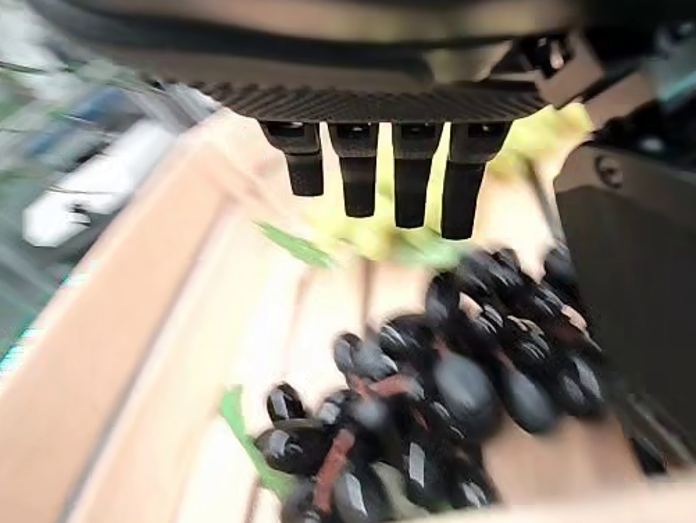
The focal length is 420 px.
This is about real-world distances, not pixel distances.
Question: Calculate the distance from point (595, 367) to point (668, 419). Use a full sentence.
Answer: A string stretched from point (595, 367) to point (668, 419) would measure 7.6 cm.

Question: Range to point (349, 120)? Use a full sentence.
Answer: The estimated depth of point (349, 120) from the camera is 8.1 cm.

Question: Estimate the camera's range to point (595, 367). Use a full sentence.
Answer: The distance from the camera to point (595, 367) is 14.8 cm.

